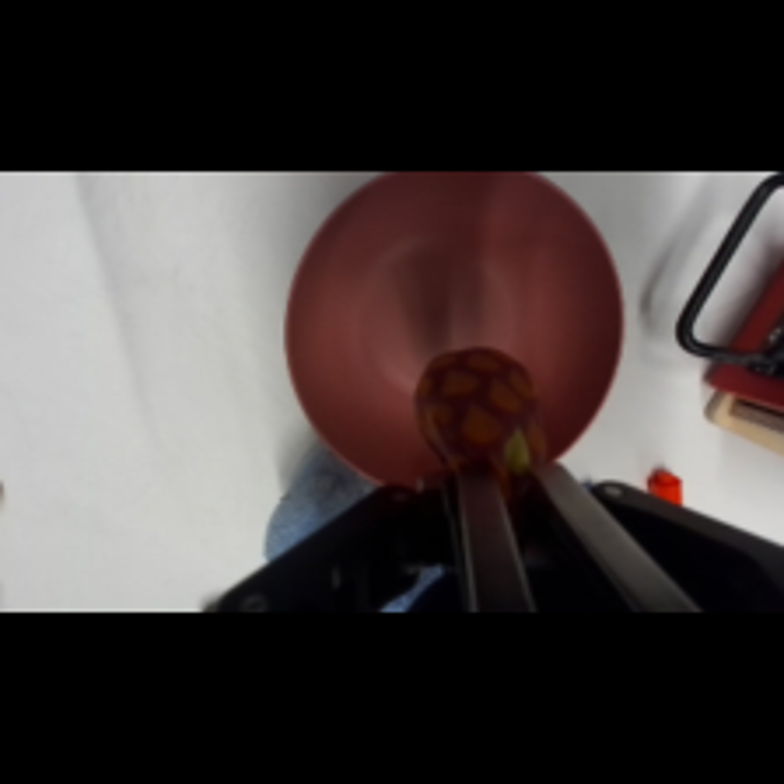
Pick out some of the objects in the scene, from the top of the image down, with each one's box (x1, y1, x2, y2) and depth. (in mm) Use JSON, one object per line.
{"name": "black metal handle", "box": [676, 172, 784, 374], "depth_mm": 235}
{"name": "red bowl", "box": [287, 172, 623, 486], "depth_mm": 263}
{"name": "blue cloth", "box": [266, 444, 441, 612], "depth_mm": 239}
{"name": "small red block", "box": [648, 469, 682, 508], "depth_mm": 295}

